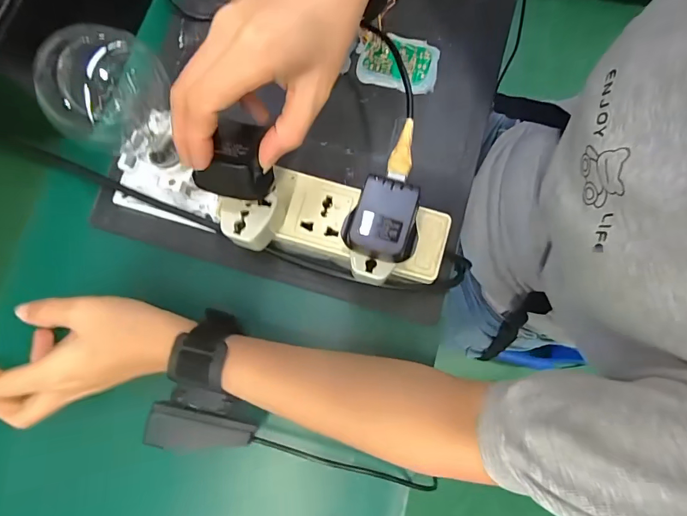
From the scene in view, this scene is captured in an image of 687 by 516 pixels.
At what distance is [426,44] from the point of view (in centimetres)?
34.5

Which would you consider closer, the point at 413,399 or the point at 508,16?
the point at 413,399

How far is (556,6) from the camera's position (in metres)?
1.106

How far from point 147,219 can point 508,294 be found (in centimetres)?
37.8

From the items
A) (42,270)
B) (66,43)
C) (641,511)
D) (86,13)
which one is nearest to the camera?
(641,511)

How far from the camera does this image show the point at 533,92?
1174 millimetres

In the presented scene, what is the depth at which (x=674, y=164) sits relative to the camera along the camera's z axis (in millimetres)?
221

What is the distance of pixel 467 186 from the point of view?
0.333 meters

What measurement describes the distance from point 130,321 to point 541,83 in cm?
128.5

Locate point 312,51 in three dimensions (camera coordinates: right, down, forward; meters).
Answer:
(-0.015, -0.104, 0.200)

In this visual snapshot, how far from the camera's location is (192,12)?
35.2 centimetres

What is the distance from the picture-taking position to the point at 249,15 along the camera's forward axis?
18.3cm

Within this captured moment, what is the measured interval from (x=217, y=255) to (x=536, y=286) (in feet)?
1.030

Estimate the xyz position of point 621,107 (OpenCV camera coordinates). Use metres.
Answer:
(0.177, -0.095, 0.249)

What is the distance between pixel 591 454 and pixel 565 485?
0.087 feet

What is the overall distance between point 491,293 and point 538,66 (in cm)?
99.2

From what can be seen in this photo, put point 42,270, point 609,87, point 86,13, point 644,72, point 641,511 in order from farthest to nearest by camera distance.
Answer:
point 86,13 → point 42,270 → point 609,87 → point 644,72 → point 641,511

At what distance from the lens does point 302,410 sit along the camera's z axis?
0.859 feet

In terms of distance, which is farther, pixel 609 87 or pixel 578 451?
pixel 609 87

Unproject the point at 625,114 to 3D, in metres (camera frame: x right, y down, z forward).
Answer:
(0.178, -0.090, 0.247)

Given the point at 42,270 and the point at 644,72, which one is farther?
the point at 42,270

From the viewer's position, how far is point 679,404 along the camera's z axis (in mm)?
182

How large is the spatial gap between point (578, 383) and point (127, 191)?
344 millimetres
